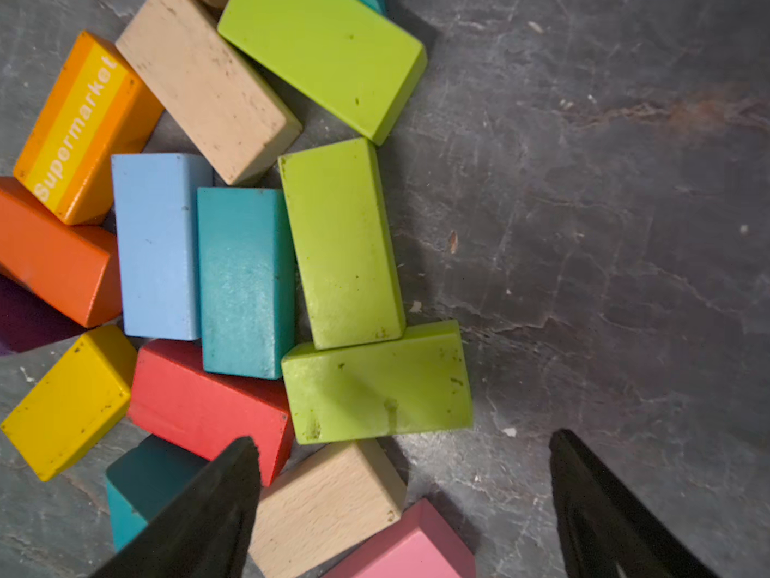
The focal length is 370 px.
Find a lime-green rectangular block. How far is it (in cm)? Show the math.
Location: (376, 381)
Endpoints: (288, 401), (467, 372)
Size in pixels = sqrt((467 - 288)^2 + (401 - 372)^2) = 181 px
Real size: about 6.2 cm
Distance from the camera = focal length * real size / size in pixels = 370 * 6.2 / 181 = 12.7 cm
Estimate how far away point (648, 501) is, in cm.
12.5
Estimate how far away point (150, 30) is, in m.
0.120
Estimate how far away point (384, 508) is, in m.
0.126
